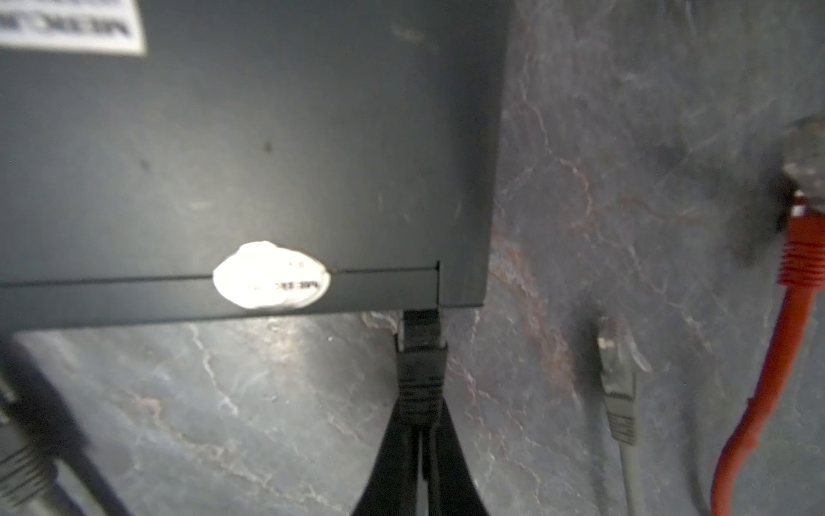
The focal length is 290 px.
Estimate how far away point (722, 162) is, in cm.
8.8
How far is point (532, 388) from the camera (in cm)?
10.5
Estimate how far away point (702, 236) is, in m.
0.095
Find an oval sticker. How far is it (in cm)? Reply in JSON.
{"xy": [267, 276], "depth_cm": 5.5}
